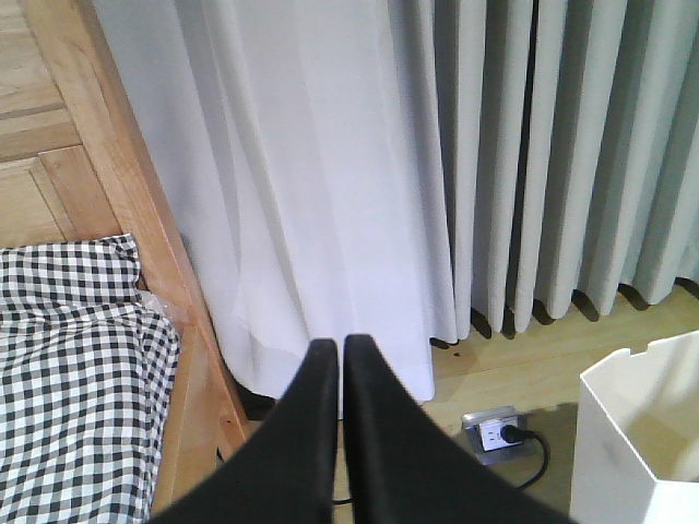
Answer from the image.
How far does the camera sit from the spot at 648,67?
1.00 meters

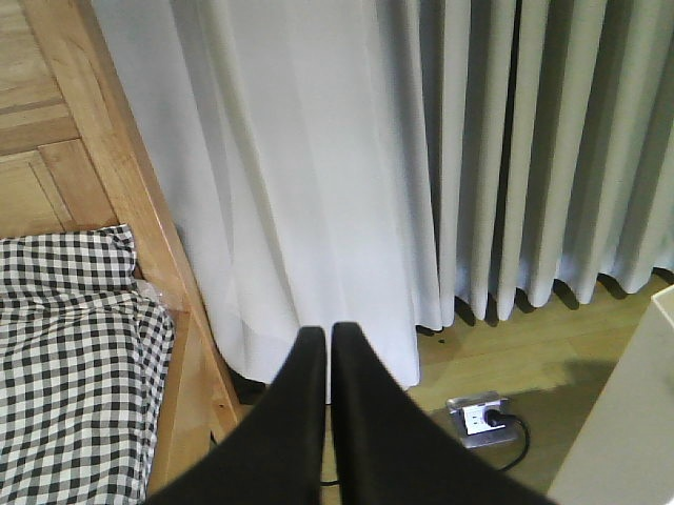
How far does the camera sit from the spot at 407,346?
1.12 meters

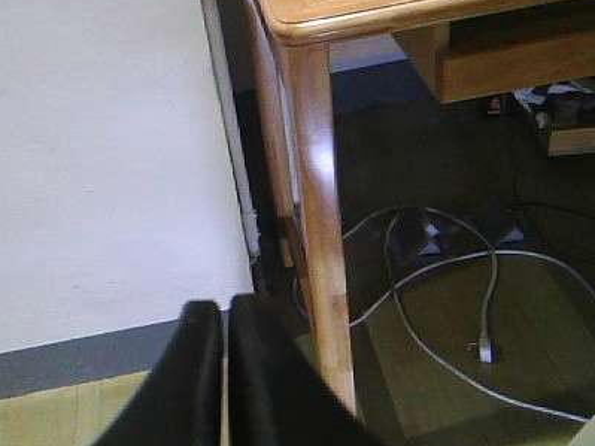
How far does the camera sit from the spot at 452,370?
1.27 meters

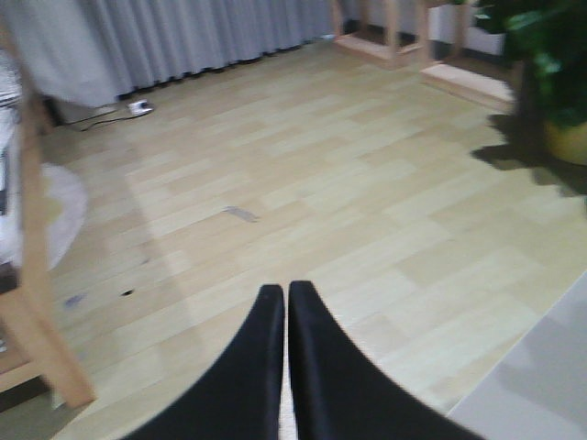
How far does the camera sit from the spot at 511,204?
1.59 meters

